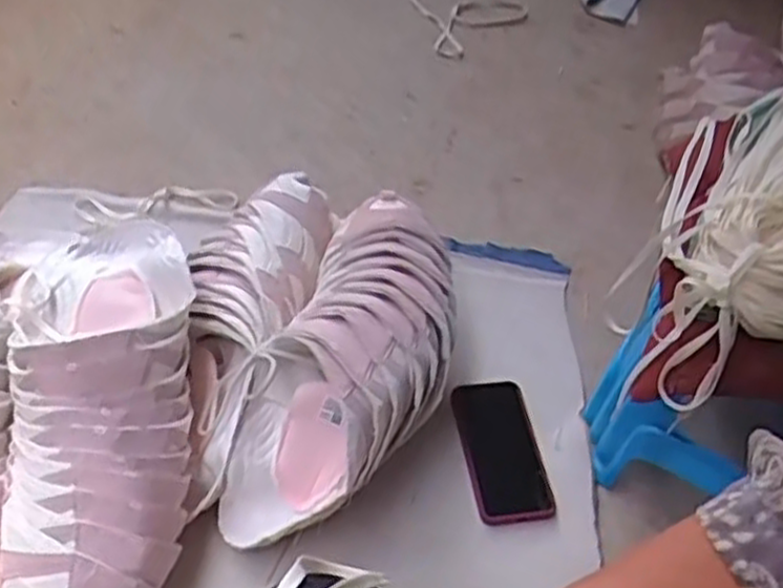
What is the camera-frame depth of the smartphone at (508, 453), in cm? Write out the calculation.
Opposite edges: (485, 383), (520, 522)
Real size parallel to the image plane ≈ 15.7 cm
Size in pixels = sqrt((520 - 485)^2 + (522 - 383)^2) = 143 px
Focal length ≈ 820 px
Depth = focal length * real size / size in pixels = 820 * 15.7 / 143 = 90.0 cm
